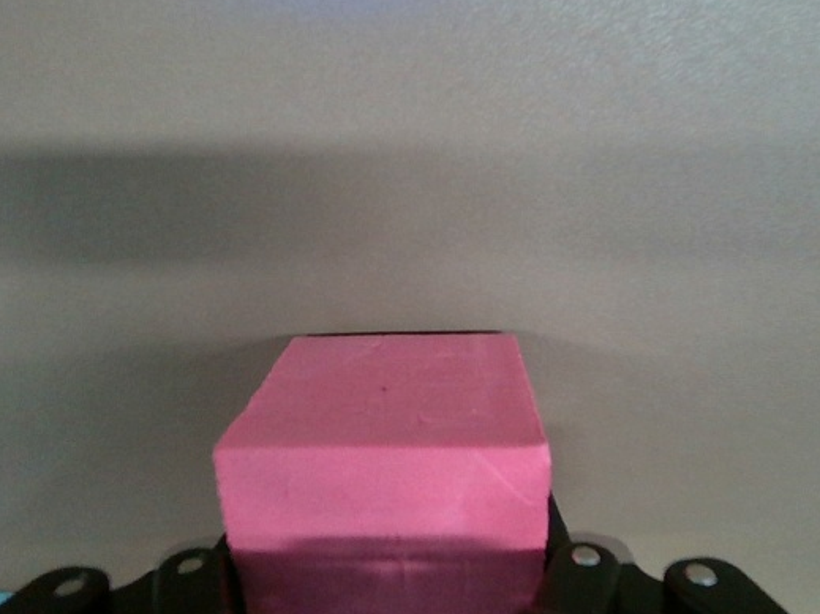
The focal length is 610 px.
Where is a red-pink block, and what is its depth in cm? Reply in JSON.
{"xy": [384, 466], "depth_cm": 10.7}
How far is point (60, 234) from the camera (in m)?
0.159
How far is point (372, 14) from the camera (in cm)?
14.5
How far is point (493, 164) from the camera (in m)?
0.156
